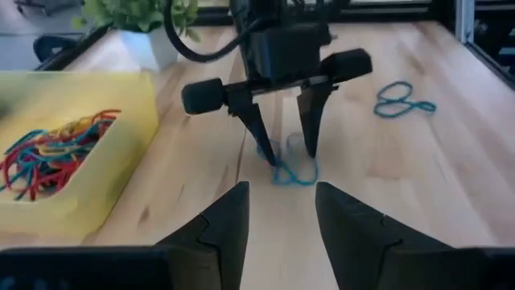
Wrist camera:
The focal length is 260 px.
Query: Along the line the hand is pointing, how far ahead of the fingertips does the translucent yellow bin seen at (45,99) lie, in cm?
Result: 25.4 centimetres
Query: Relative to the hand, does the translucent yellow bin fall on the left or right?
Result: left
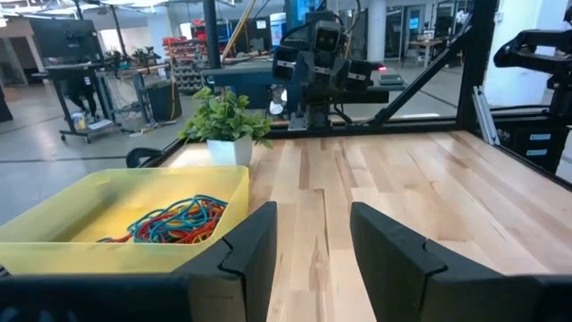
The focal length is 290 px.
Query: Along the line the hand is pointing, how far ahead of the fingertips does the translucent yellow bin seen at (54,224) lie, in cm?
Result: 18.7 centimetres
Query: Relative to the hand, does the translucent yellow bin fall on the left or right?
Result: left
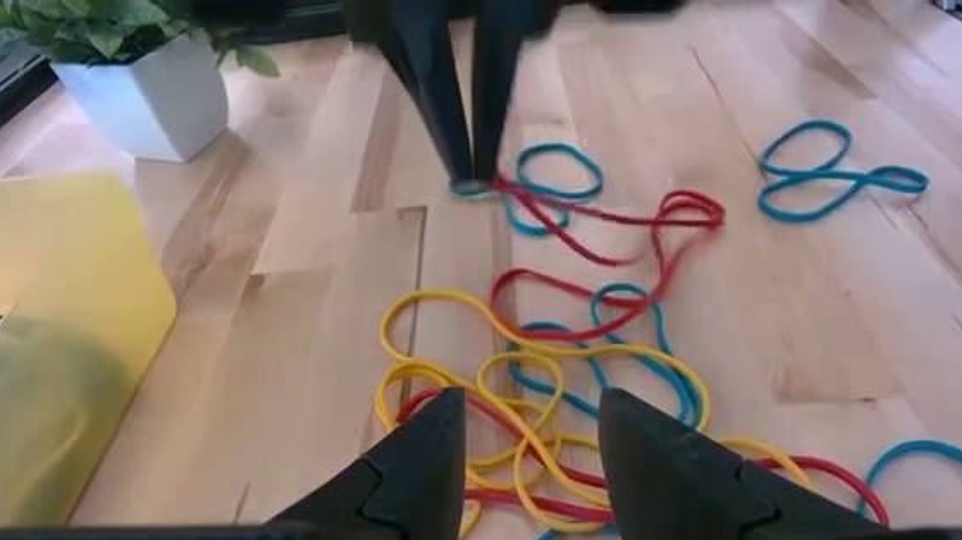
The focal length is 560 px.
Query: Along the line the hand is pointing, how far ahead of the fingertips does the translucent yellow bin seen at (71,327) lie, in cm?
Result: 8.4 centimetres
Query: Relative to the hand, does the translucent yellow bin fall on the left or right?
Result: left
